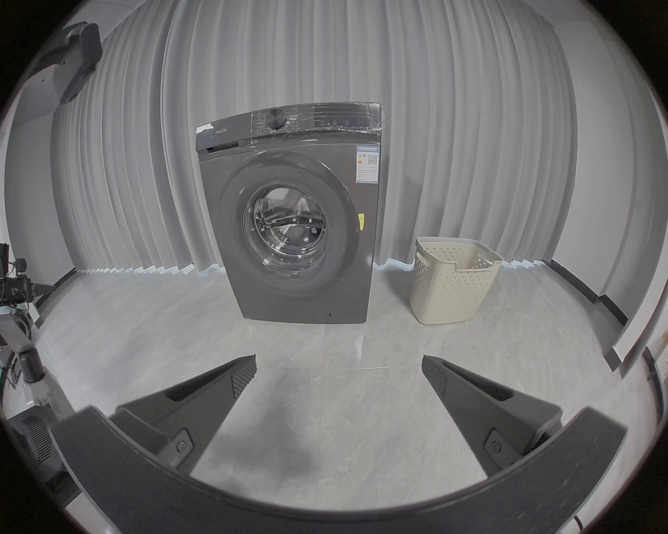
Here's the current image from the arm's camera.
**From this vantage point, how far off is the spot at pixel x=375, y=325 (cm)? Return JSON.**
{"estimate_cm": 80.2}

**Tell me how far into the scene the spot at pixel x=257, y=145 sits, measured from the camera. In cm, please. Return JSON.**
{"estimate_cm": 44.4}

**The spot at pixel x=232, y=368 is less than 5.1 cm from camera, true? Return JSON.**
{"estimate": false}

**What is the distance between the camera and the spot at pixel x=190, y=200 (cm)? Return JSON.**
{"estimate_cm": 100.6}

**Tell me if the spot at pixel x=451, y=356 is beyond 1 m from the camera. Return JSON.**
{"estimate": false}

